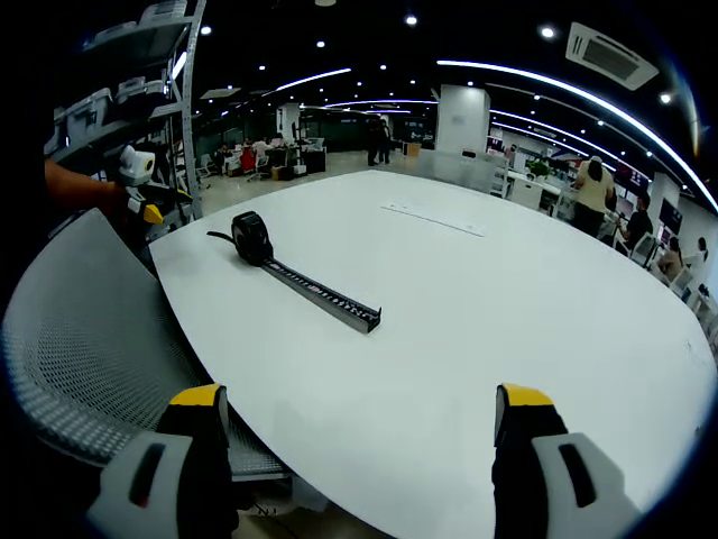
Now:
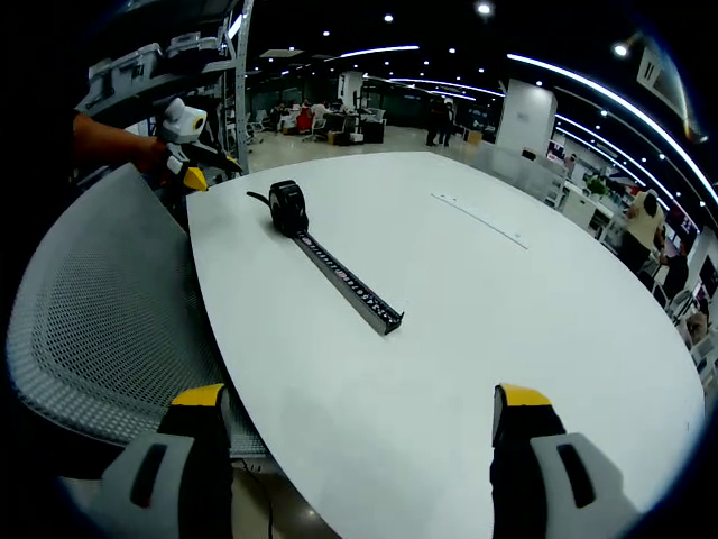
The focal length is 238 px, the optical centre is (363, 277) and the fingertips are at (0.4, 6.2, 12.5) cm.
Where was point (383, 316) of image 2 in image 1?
[362, 316]
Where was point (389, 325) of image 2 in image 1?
[370, 323]
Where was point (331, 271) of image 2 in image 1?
[304, 288]
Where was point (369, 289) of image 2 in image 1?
[343, 296]
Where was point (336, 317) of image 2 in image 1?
[317, 327]
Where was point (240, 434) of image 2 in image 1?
[250, 452]
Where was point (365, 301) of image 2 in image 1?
[342, 307]
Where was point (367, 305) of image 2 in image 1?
[345, 311]
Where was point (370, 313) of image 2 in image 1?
[350, 317]
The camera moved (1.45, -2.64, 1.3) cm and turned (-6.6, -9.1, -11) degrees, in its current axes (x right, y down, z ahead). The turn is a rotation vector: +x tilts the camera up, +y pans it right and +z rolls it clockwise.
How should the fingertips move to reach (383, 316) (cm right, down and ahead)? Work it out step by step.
In image 1: (362, 316)
Lens distortion: small
Without the rotation = (362, 316) rotated by (6.6, 9.1, 11) degrees = (395, 291)
Shift in y = 291 − 316 = -25 px
Pixels from centre = 291 − 277 = 14 px
Depth = (focal length × move down − pixels from centre × move ahead) / shift = (238 × (-2.64) − 14 × 1.3) / (-25) = (-628.32 − 18.2) / (-25) = -646.52 / (-25) = 25.9 cm
Right of the camera = (x − centre x) × depth / focal length = (383 − 363) × 25.9 / 238 = 2.2 cm
Down from the camera = (y − centre y) × depth / focal length = (316 − 277) × 25.9 / 238 = 4.2 cm
Offset = (right, down, depth) − fingertips = (2.2, 4.2, 25.9) − (0.4, 6.2, 12.5) = (1.8, -2.0, 13.4) cm
Between the fingers? no
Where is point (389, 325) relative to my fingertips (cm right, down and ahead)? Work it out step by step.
In image 1: (370, 323)
Lens distortion: small
Without the rotation = (370, 323) rotated by (6.6, 9.1, 11) degrees = (401, 300)
Shift in y = 300 − 325 = -25 px
Pixels from centre = 300 − 277 = 23 px
Depth = (focal length × move down − pixels from centre × move ahead) / shift = (238 × (-2.64) − 23 × 1.3) / (-25) = (-628.32 − 29.9) / (-25) = -658.22 / (-25) = 26.3 cm
Right of the camera ≈ 3.0 cm
Down from the camera ≈ 5.4 cm
Offset = (right, down, depth) − fingertips = (3.0, 5.4, 26.3) − (0.4, 6.2, 12.5) = (2.6, -0.8, 13.8) cm
Between the fingers? no
